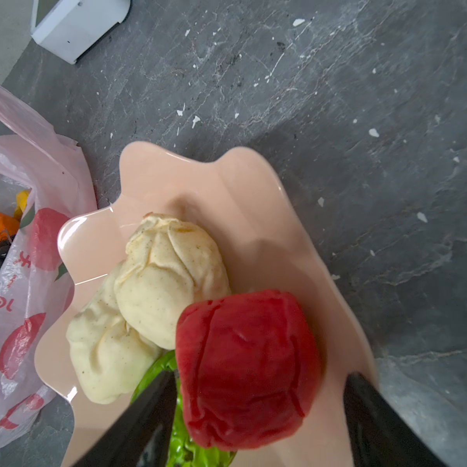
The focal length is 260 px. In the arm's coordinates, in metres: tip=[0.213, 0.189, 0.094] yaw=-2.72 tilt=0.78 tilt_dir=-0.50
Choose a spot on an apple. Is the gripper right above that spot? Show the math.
Apple: at (246, 364)
Spot straight below the gripper: (271, 373)
Error right in the picture ~ -0.009 m
Error up in the picture ~ 0.003 m
Picture right, in the arm's axes = (cos(yaw), sin(yaw)) = (cos(-2.72), sin(-2.72)) = (-0.912, -0.409)
Picture up, in the arm's axes = (-sin(yaw), cos(yaw)) = (0.409, -0.912)
Move = error right * picture right + error up * picture up = -0.009 * (-0.912, -0.409) + 0.003 * (0.409, -0.912) = (0.009, 0.001) m
Goal = tip + move = (0.213, 0.189) + (0.009, 0.001) = (0.222, 0.190) m
Distance to move = sqrt(0.009**2 + 0.001**2) = 0.009 m
Lined up (within 0.02 m)? 0.009 < 0.02, so yes
